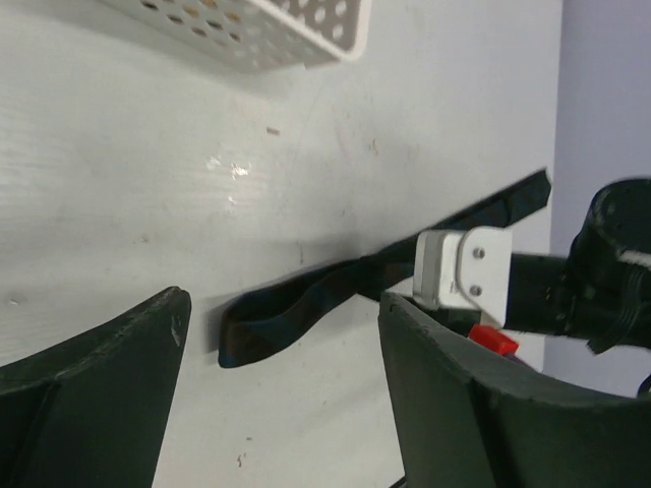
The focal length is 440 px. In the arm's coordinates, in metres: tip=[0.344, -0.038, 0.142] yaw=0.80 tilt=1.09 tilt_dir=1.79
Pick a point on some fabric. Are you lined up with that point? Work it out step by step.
Fabric: at (273, 314)
Going straight down, the gripper lands at: (113, 271)
Offset right in the picture: about 0.103 m
Offset up in the picture: about -0.036 m
Picture right, in the arm's axes = (cos(yaw), sin(yaw)) = (cos(0.80), sin(0.80)) = (0.697, 0.717)
Picture up, in the arm's axes = (-sin(yaw), cos(yaw)) = (-0.717, 0.697)
Move = offset right * picture right + offset up * picture up = 0.103 * (0.697, 0.717) + (-0.036) * (-0.717, 0.697) = (0.098, 0.049) m
New position = tip + move = (0.344, -0.038) + (0.098, 0.049) = (0.442, 0.011) m
Distance to move = sqrt(0.098^2 + 0.049^2) = 0.110 m
Lined up (within 0.02 m)? 0.110 >= 0.02, so no
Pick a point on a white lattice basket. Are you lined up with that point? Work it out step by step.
White lattice basket: at (261, 35)
Going straight down, the gripper lands at: (113, 271)
Offset right in the picture: about 0.053 m
Offset up in the picture: about 0.125 m
Picture right, in the arm's axes = (cos(yaw), sin(yaw)) = (cos(0.80), sin(0.80)) = (0.697, 0.717)
Picture up, in the arm's axes = (-sin(yaw), cos(yaw)) = (-0.717, 0.697)
Move = offset right * picture right + offset up * picture up = 0.053 * (0.697, 0.717) + 0.125 * (-0.717, 0.697) = (-0.053, 0.125) m
New position = tip + move = (0.344, -0.038) + (-0.053, 0.125) = (0.291, 0.087) m
Distance to move = sqrt((-0.053)^2 + 0.125^2) = 0.136 m
Lined up (within 0.02 m)? 0.136 >= 0.02, so no
